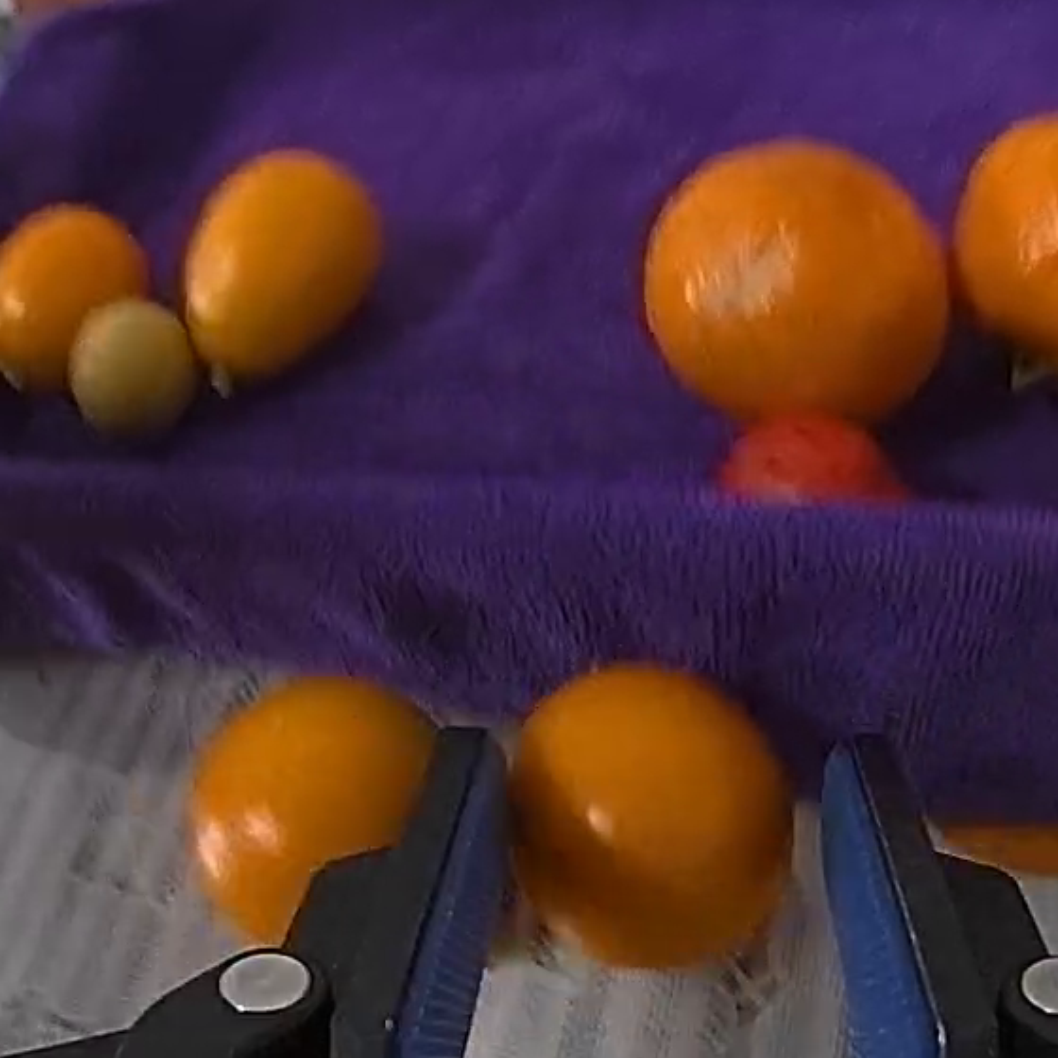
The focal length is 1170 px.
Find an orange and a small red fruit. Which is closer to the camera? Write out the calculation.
Orange: at (654, 815), depth ~ 11.2 cm
Small red fruit: at (805, 461), depth ~ 14.4 cm
Depths: 11.2 < 14.4
Closer: orange
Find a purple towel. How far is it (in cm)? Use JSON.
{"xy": [834, 17], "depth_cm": 26.1}
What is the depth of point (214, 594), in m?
0.14
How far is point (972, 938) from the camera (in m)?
0.09
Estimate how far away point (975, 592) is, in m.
0.12
